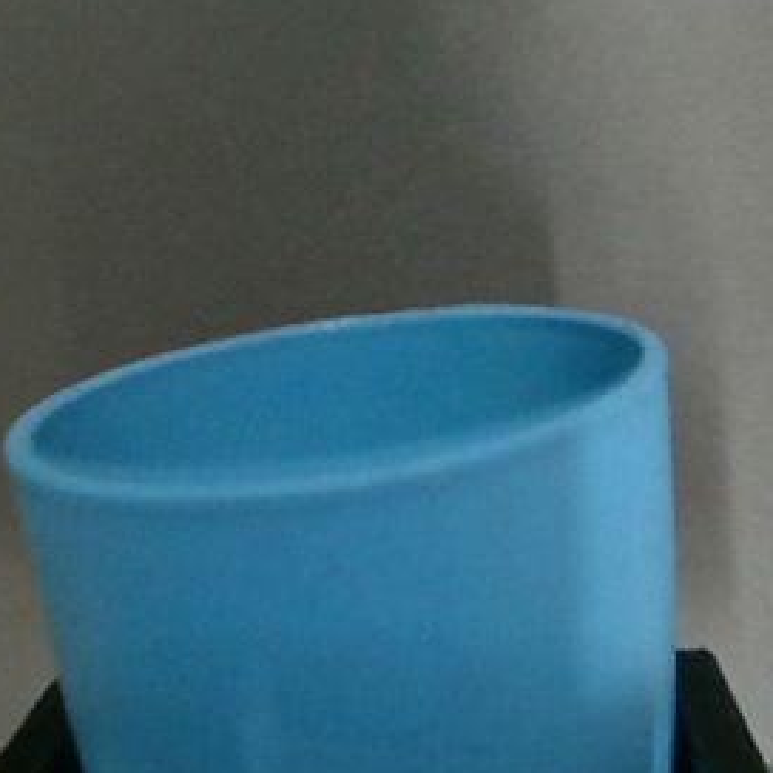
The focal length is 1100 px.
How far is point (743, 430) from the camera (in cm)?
18.2
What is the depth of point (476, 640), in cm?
10.5
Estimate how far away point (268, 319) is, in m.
0.182
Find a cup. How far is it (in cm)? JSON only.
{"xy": [353, 558], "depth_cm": 10.1}
